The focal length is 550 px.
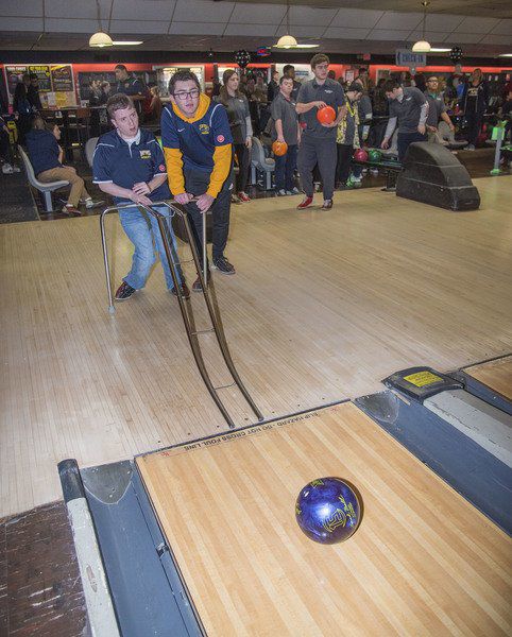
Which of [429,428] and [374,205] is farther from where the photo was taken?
[374,205]

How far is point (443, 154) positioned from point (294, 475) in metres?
4.69

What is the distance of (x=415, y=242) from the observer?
4543mm

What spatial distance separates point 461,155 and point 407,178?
408 cm

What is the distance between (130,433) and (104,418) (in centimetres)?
17

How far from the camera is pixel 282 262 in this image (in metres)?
4.14

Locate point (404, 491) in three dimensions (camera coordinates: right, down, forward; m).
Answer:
(0.48, 0.56, 1.81)

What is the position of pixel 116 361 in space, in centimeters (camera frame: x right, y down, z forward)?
(-69, 21, 274)

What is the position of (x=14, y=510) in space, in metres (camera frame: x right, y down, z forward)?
(-0.78, 0.62, 1.80)

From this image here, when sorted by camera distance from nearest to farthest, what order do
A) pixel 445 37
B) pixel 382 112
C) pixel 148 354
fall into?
pixel 148 354 → pixel 382 112 → pixel 445 37

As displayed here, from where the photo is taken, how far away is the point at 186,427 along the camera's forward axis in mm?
2209

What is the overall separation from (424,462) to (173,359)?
131cm

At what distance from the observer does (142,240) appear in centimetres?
322

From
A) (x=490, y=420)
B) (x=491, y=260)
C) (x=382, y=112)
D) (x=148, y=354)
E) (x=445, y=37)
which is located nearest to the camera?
(x=490, y=420)

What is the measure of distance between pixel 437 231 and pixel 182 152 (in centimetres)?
251

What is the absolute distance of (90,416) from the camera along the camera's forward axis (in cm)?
229

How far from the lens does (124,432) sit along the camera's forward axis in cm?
218

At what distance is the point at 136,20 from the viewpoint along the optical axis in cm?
1014

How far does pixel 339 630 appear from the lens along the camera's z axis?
4.51 ft

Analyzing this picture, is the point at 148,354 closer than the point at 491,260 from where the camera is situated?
Yes

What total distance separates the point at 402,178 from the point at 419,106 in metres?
0.82

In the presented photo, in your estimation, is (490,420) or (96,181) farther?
(96,181)

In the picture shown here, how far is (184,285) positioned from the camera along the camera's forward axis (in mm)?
3318
